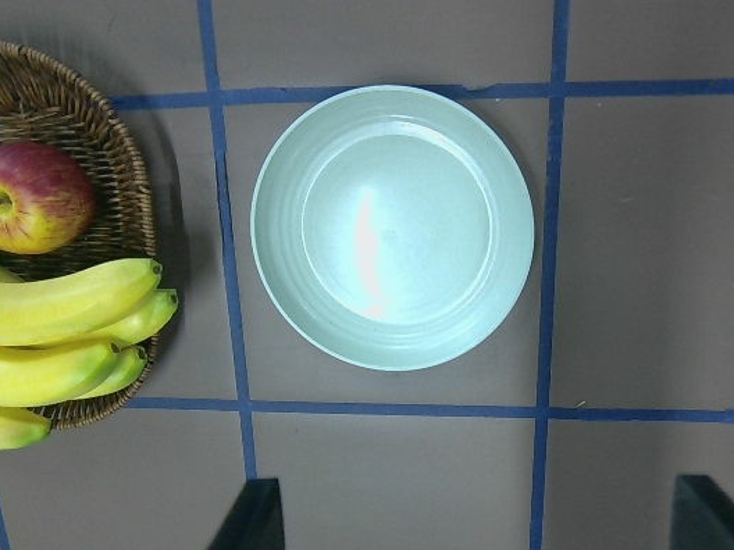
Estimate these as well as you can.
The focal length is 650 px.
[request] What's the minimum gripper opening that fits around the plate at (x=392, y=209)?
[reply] From the image, the width of the plate at (x=392, y=209) is estimated at 19.8 centimetres.
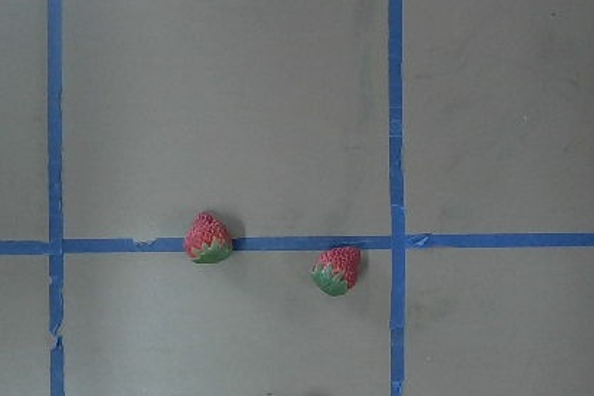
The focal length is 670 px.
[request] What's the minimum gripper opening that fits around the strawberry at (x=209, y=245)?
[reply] From the image, the width of the strawberry at (x=209, y=245) is estimated at 3.2 centimetres.
